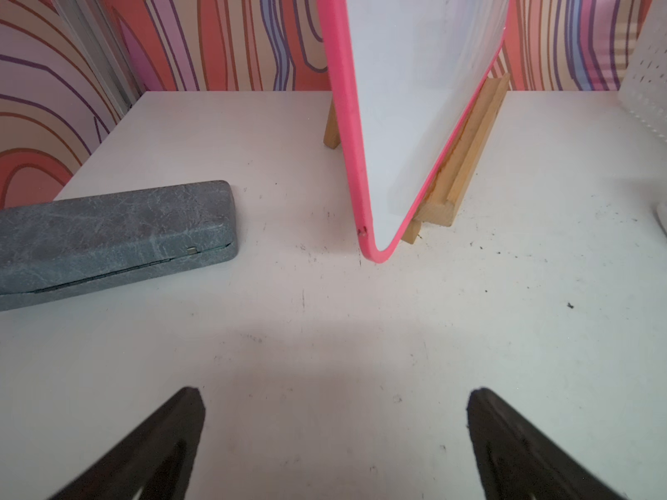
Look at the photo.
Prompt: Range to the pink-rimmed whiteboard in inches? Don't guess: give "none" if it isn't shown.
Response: 4.8 inches

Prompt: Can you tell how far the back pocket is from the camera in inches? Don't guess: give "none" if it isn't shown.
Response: none

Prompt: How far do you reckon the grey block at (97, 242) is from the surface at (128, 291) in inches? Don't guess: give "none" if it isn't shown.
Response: 1.4 inches

